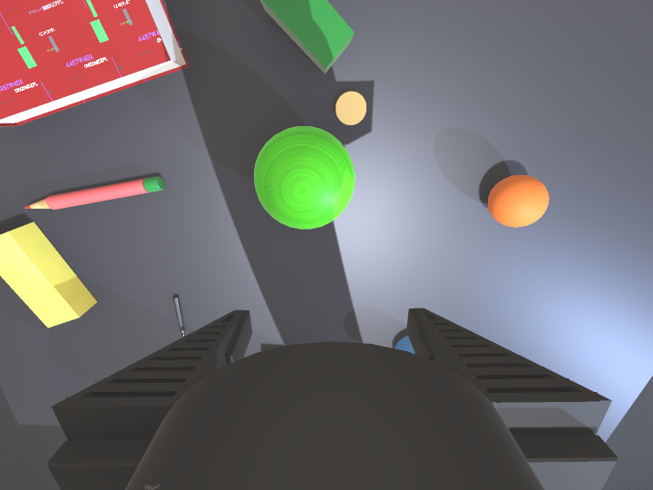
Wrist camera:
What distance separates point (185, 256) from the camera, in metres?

0.287m

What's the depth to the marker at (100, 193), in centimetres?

24.9cm

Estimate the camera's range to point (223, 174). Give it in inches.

10.1in

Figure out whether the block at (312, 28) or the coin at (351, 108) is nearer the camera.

the block

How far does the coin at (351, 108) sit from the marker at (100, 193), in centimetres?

21.6cm

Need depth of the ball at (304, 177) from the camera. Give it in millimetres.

187mm

